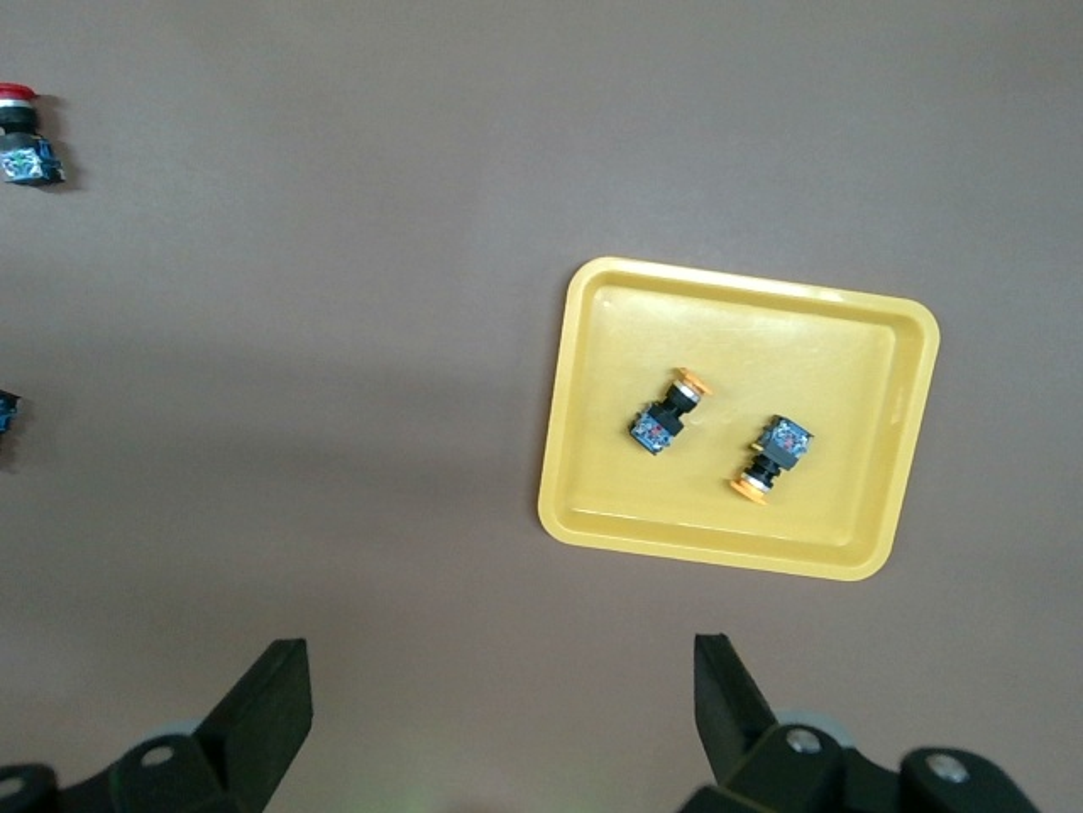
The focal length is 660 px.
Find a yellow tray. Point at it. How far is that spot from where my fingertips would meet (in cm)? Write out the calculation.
Where the fingertips would meet: pixel (502, 647), depth: about 16.4 cm
Yellow tray: pixel (833, 359), depth: about 60.9 cm
Forward = object depth - fingertip depth = 60.9 - 16.4 = 44.5 cm
Right of the fingertips: about 27.9 cm
Down from the fingertips: about -10.6 cm
Straight-line distance = sqrt(forward^2 + right^2 + down^2) = sqrt(44.5^2 + 27.9^2 + (-10.6)^2) = 53.6 cm
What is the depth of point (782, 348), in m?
0.61
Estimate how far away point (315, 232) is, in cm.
59.4
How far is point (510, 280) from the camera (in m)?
0.60
